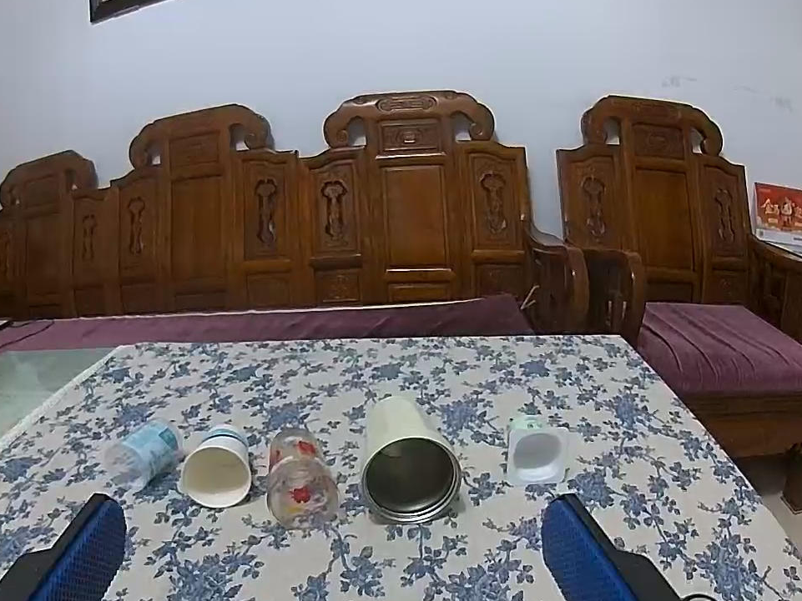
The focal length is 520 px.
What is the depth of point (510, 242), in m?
1.45
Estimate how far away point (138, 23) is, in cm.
149.5
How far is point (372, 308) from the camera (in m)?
1.48
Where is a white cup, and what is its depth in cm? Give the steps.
Position in the image: (218, 471)
Endpoints: (195, 448), (248, 491)
Size in pixels = √((248 − 195)² + (491 − 448)²) = 68 px
Physical size ≈ 7.0 cm
Depth = focal length × physical size ÷ size in pixels = 520 × 7.0 ÷ 68 = 53.5 cm
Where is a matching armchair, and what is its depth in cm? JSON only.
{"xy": [742, 324], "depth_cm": 107.4}
